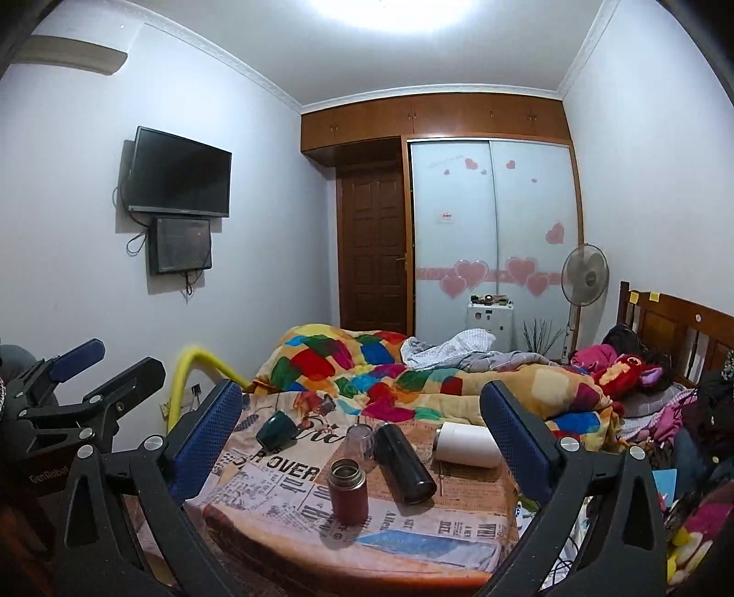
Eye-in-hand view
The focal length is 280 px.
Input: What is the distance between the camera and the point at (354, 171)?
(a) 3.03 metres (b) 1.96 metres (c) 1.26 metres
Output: a
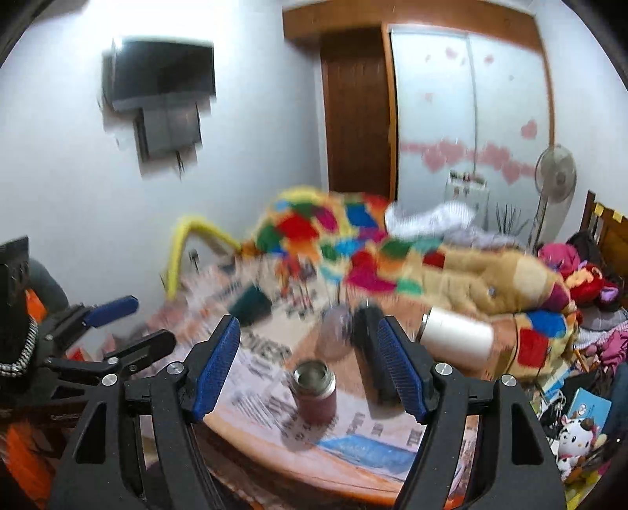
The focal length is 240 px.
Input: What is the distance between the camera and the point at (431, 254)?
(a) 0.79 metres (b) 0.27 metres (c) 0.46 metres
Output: a
